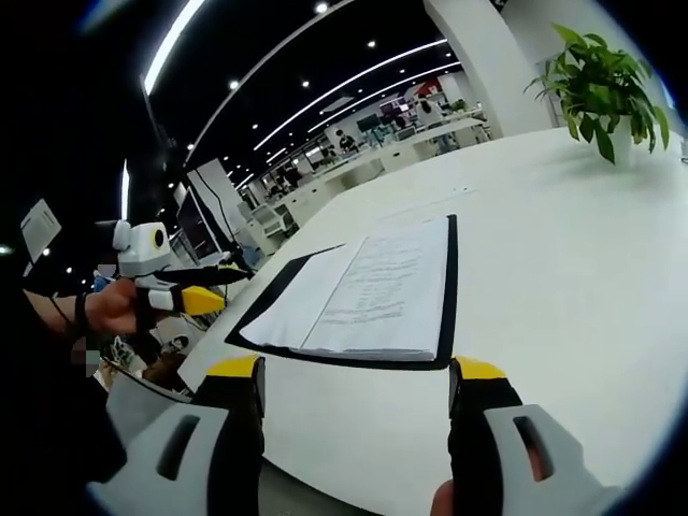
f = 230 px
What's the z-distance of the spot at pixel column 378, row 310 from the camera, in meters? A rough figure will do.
The camera is 0.29 meters from the spot at pixel column 378, row 310.
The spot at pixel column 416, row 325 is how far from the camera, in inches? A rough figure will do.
It's about 9 inches away.
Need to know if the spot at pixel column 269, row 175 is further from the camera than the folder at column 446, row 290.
yes
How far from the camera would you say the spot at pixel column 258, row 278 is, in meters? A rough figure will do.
Estimated at 0.71 meters.
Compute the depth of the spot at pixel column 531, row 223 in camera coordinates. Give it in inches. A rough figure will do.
It's roughly 11 inches from the lens.
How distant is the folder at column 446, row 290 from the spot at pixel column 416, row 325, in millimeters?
Estimated: 68 millimeters.
